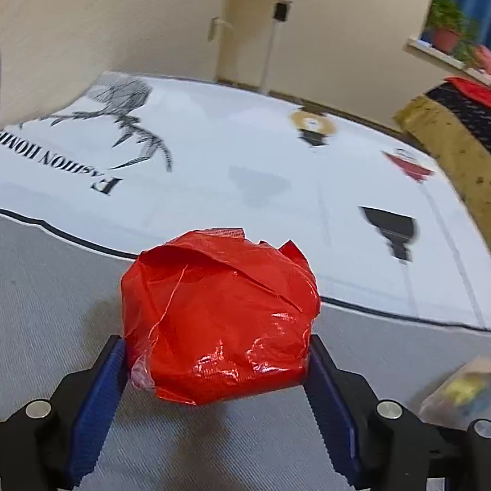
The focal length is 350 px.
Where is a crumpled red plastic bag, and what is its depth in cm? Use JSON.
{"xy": [221, 313], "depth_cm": 11.0}
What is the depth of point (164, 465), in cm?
12.5
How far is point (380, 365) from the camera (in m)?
0.177
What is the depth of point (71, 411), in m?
0.075
